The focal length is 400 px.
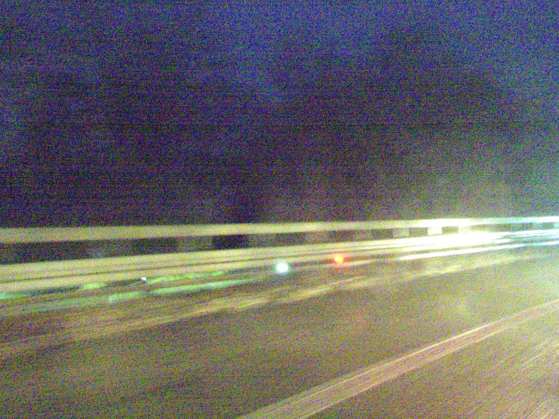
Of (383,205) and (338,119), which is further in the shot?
(383,205)

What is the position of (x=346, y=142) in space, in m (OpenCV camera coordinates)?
(2.63, -2.55, 15.91)

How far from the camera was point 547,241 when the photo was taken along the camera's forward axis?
13.2 metres

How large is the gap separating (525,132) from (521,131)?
1.28ft

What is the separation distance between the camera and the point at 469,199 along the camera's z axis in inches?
531

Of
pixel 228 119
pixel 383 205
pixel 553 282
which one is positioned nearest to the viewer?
pixel 553 282

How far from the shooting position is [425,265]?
8957mm

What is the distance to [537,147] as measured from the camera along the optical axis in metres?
42.5

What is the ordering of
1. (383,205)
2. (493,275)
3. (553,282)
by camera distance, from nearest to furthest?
(553,282), (493,275), (383,205)

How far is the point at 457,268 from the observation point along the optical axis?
920 centimetres

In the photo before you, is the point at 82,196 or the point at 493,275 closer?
the point at 493,275

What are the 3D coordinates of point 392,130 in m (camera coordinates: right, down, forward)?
(4.98, -3.36, 17.61)

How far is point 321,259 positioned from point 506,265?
484cm

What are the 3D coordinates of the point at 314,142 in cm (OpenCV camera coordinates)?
(160, -298, 1844)

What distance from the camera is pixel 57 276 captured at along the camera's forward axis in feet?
111

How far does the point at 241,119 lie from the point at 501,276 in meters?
14.2

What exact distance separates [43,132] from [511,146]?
162 feet

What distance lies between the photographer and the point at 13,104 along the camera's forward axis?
9.01 metres

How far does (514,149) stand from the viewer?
148ft

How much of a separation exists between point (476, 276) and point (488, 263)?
6.00 feet

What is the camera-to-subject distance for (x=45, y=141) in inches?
432

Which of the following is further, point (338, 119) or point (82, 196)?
point (82, 196)

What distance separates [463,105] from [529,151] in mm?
32600
